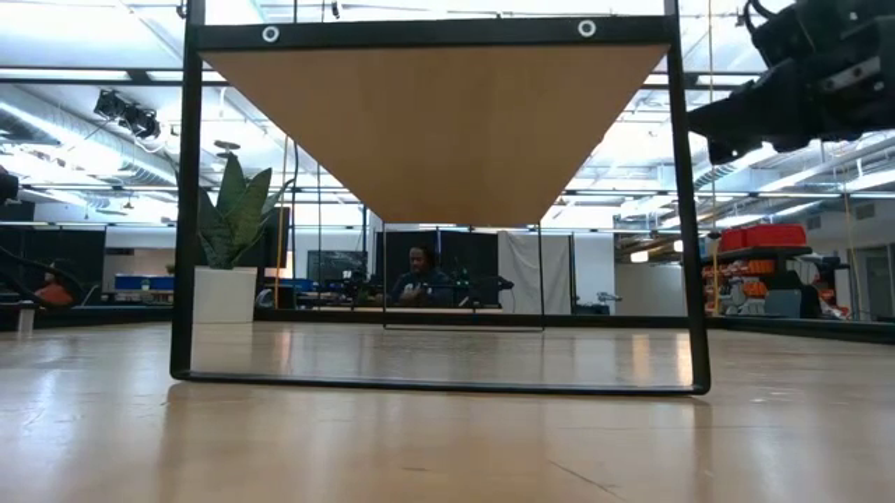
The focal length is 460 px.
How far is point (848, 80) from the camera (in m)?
0.31
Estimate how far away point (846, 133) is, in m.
0.38
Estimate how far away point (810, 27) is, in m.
0.35
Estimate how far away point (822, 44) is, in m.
0.35
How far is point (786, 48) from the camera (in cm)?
37.9
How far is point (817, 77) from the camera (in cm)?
34.3
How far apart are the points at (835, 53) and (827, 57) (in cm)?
0.8
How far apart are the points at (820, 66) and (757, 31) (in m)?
0.07
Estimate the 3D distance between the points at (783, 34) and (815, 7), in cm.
2.8
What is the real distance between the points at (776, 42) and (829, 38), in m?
0.04
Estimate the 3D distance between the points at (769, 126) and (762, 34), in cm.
10.0
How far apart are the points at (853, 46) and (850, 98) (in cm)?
4.9
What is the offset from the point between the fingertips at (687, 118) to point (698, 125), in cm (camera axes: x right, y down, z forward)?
0.6, 0.7, -0.5
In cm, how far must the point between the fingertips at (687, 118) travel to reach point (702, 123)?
1.3
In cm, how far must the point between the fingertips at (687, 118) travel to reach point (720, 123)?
2.5
